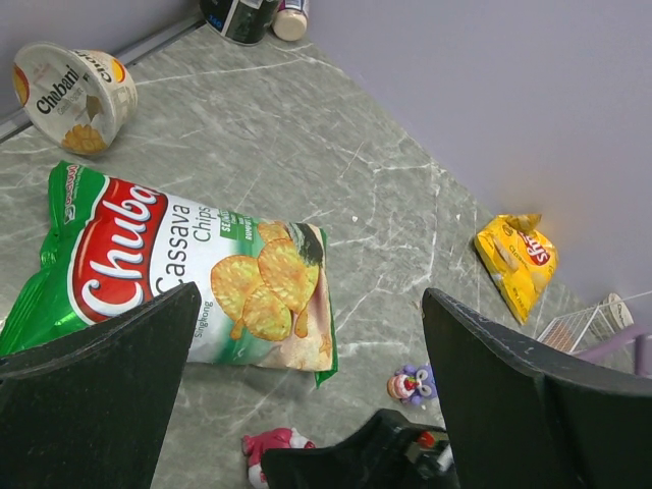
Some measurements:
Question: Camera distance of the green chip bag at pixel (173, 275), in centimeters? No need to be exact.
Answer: 29cm

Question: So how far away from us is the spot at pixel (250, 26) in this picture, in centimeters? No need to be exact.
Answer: 55cm

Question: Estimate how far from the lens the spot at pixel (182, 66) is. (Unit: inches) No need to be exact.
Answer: 19in

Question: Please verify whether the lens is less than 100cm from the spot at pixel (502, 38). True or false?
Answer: true

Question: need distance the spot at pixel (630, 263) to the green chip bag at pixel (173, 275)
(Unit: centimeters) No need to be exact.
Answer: 86cm

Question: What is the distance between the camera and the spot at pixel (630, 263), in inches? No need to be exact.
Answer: 31in

